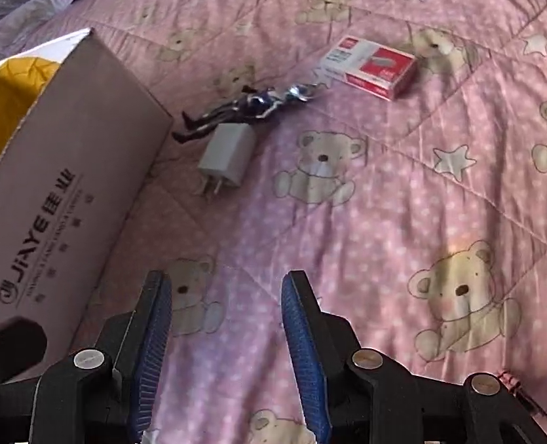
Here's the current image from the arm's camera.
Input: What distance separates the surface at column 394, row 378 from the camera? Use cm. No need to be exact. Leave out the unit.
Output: 8
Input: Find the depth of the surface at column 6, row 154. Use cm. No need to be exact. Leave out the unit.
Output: 21
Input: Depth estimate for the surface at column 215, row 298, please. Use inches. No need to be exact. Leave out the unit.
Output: 10
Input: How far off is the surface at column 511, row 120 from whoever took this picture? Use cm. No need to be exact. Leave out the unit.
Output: 22
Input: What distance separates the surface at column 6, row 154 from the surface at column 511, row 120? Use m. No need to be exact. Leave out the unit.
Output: 0.32
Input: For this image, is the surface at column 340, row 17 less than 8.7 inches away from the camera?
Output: Nope.
